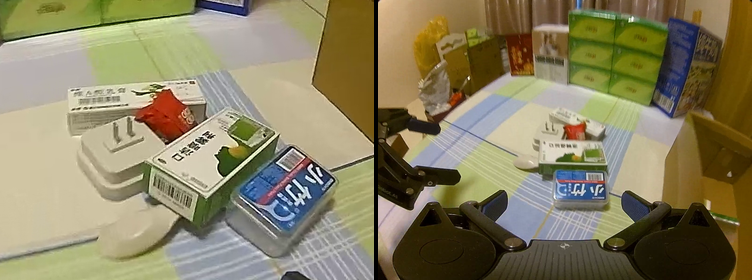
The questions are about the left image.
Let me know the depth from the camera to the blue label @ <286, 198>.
30.1 cm

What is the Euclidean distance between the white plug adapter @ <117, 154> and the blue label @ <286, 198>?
13.0 cm

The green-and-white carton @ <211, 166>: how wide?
5.9 cm

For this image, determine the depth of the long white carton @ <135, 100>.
39.1 cm

